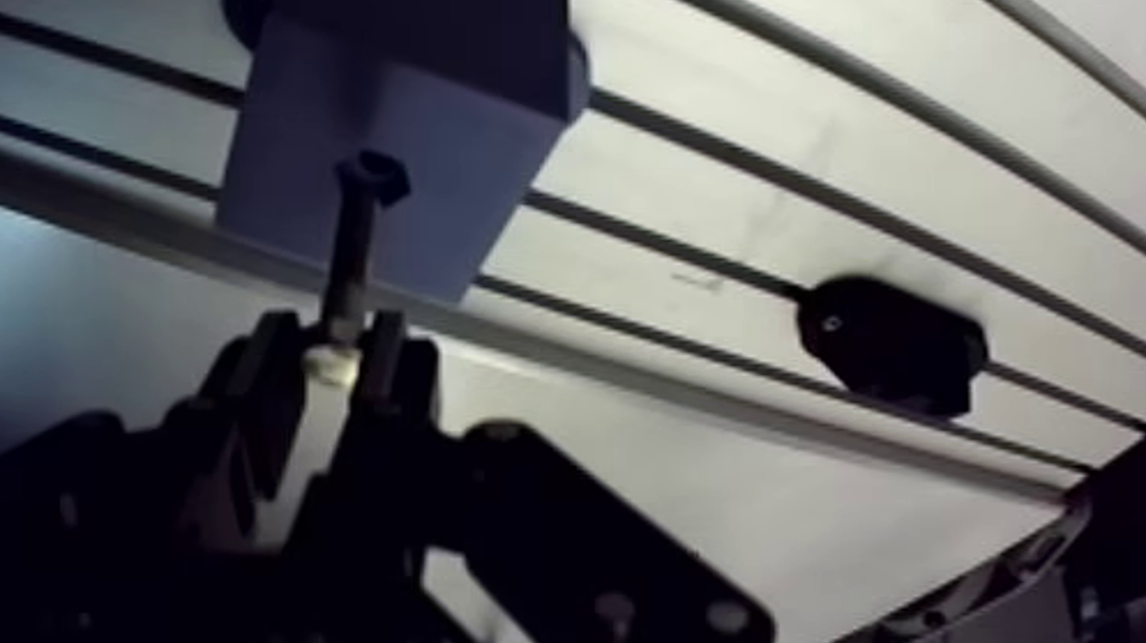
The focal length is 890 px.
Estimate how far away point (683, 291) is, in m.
0.350
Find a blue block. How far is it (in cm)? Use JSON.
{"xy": [418, 67], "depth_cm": 19.7}
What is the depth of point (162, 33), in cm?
27.4
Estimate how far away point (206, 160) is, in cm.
31.4
